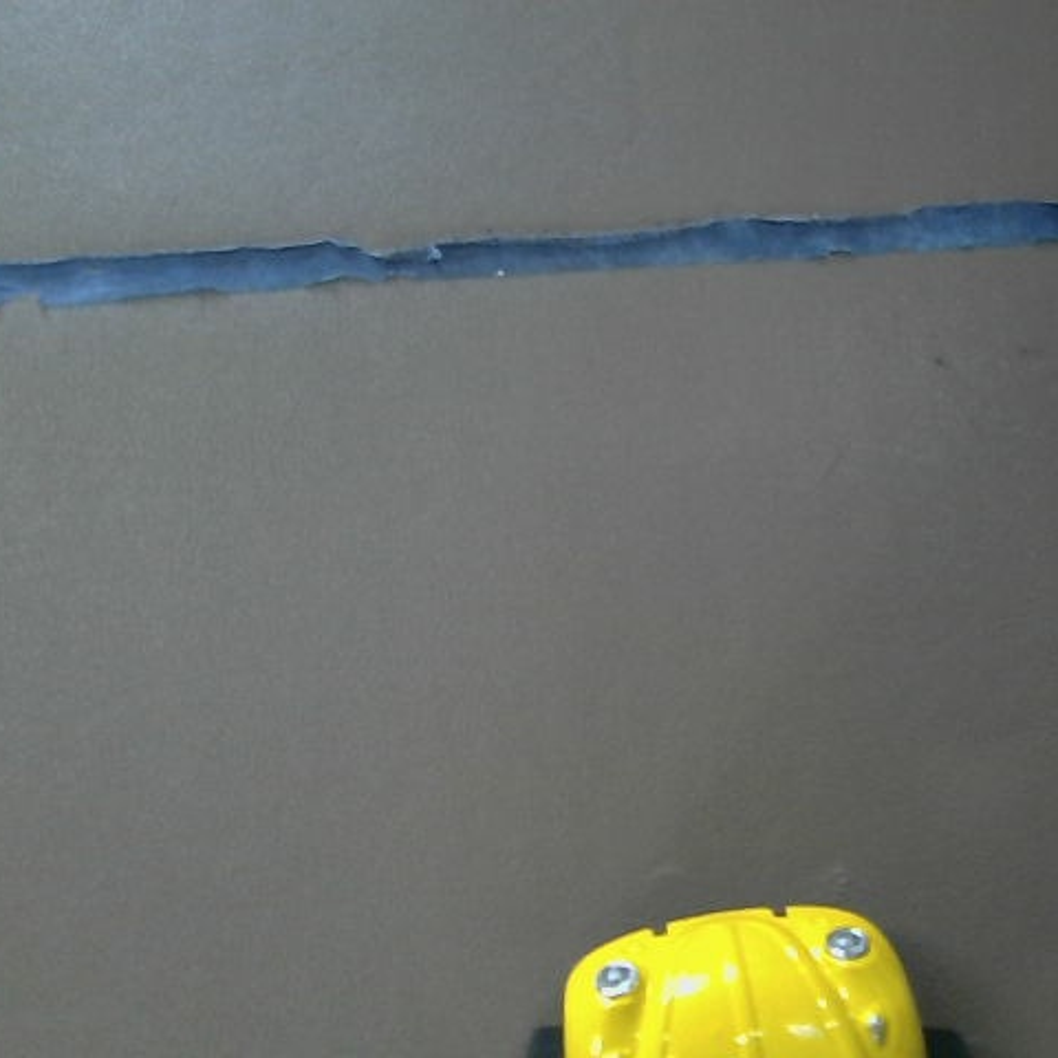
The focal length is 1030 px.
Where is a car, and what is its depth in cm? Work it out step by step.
Pixel: (759, 981)
Edges: (567, 981), (909, 981)
Apparent span = 909 - 567 = 342 px
Real span: about 4.6 cm
Distance from the camera = focal length * real span / apparent span = 1030 * 4.6 / 342 = 13.9 cm
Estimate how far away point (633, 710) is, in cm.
16.8
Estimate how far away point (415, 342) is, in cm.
18.2
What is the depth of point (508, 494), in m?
0.176
